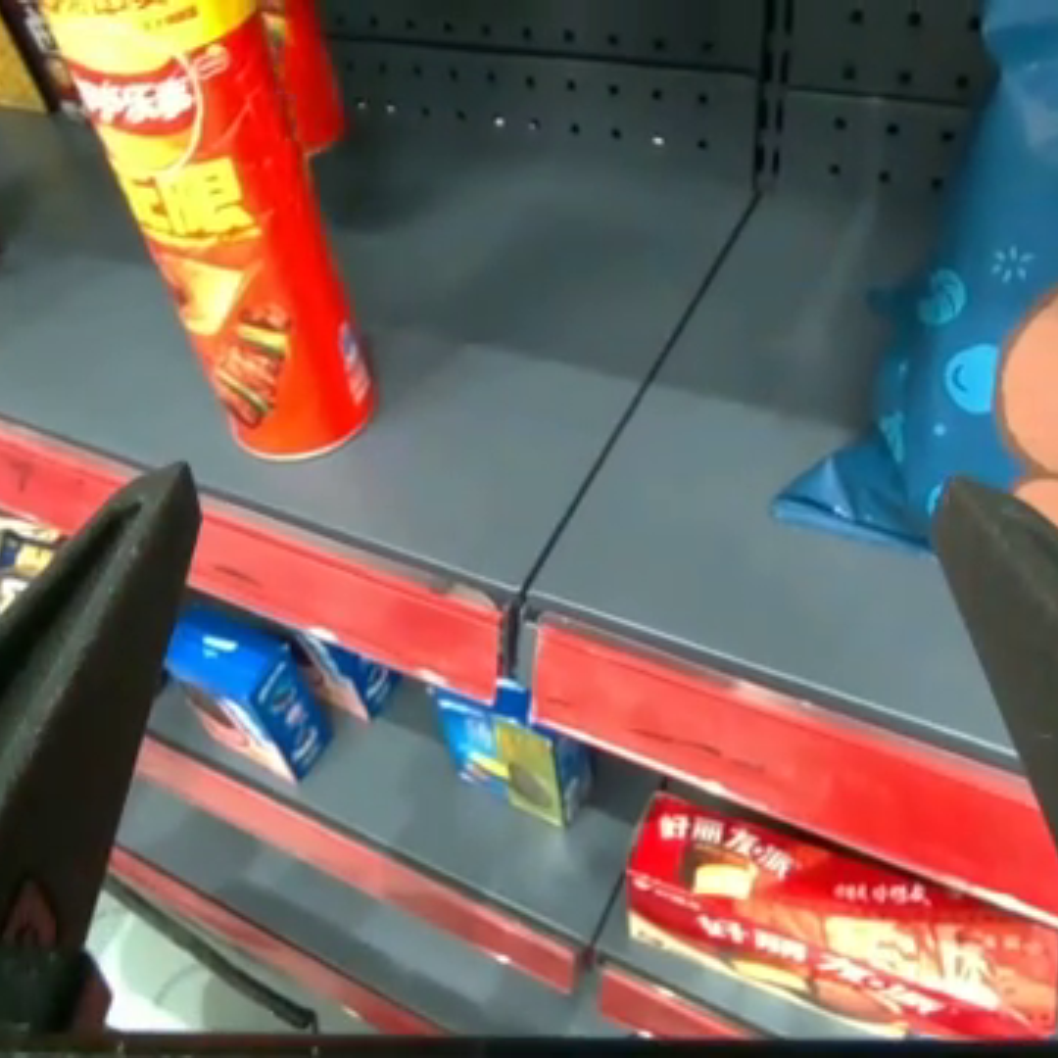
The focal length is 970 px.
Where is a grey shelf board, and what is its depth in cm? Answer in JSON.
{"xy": [524, 254], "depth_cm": 48.7}
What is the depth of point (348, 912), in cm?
105.4
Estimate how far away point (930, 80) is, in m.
0.428
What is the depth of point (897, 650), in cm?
31.5
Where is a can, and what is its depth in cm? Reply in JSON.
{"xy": [166, 57], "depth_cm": 28.4}
